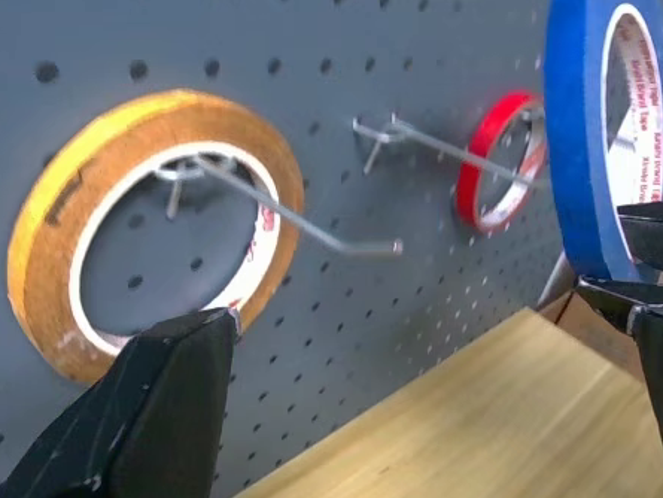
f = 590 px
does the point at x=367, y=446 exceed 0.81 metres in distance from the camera No.
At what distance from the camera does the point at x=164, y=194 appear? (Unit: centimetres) 19.6 centimetres.
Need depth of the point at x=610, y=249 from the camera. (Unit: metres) 0.149 metres.
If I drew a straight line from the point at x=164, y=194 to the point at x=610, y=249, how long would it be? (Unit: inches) 5.4 inches.
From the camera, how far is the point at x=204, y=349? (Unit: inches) 3.6 inches.
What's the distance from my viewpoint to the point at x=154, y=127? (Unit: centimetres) 17.2 centimetres.
